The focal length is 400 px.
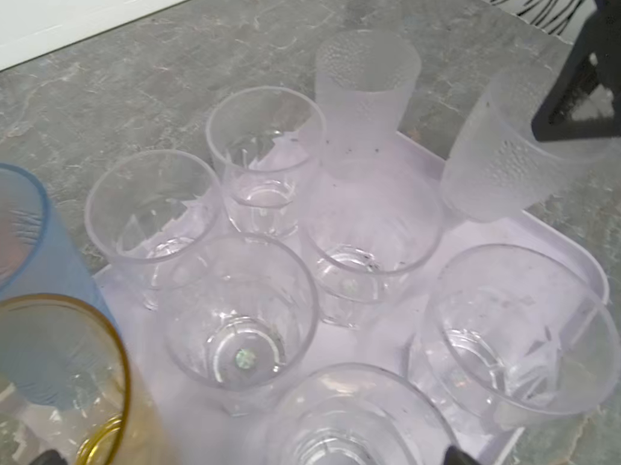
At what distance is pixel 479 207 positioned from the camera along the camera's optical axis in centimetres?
32.4

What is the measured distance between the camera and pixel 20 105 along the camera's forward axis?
41.5 cm

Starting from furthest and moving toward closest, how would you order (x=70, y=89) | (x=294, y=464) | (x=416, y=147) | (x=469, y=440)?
(x=70, y=89), (x=416, y=147), (x=469, y=440), (x=294, y=464)

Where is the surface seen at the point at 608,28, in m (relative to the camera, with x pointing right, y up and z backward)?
(0.137, 0.089, -0.212)

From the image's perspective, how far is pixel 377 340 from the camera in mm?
298

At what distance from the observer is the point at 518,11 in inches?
24.34

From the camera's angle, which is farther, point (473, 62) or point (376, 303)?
point (473, 62)

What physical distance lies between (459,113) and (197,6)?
370 millimetres

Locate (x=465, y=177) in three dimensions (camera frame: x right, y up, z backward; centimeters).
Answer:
(10.9, 3.7, -31.3)

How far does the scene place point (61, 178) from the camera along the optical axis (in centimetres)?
36.2

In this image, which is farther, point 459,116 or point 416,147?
point 459,116

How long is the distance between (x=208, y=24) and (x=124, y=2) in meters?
0.133

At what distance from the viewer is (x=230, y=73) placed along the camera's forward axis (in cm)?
46.8

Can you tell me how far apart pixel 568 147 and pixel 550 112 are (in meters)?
0.036

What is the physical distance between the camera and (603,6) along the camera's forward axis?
0.689 ft

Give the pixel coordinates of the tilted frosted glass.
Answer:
(494, 158)

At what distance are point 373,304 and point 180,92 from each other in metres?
0.305

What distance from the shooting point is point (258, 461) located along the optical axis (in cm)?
24.6
